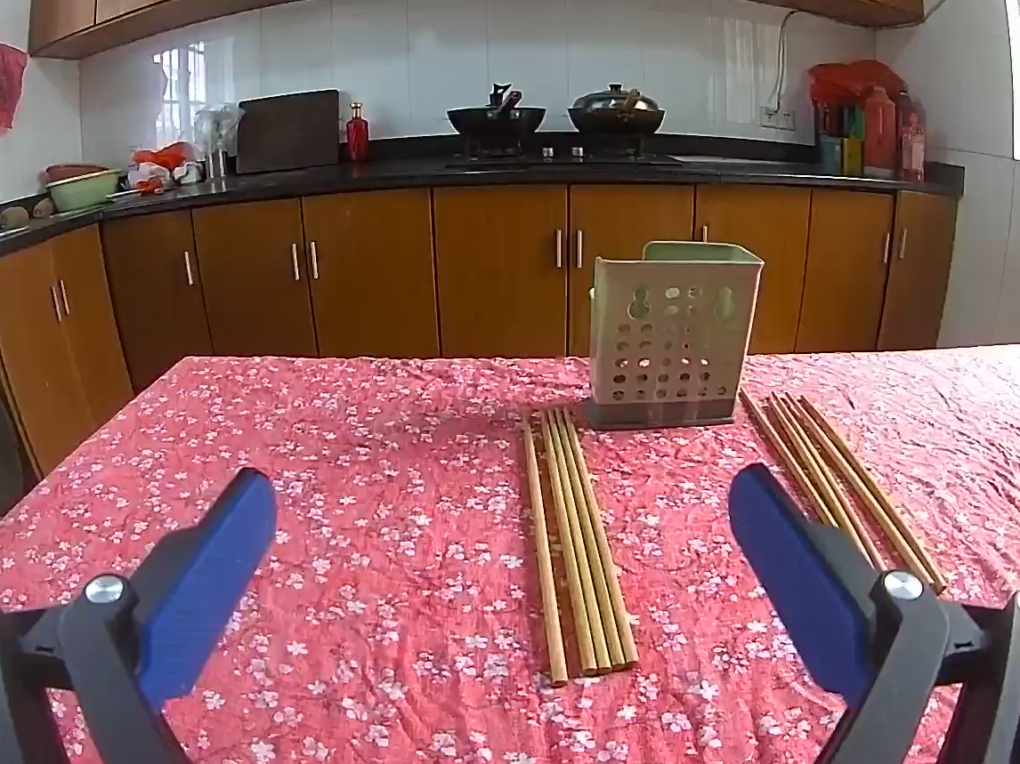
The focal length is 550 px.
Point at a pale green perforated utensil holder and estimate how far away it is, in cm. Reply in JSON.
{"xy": [673, 333], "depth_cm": 40.9}
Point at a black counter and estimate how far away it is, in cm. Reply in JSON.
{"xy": [508, 169], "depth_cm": 148.6}
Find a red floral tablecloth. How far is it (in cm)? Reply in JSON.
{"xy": [375, 542], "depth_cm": 31.0}
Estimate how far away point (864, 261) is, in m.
1.575
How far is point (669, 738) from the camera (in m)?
0.177
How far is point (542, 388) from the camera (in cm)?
51.1
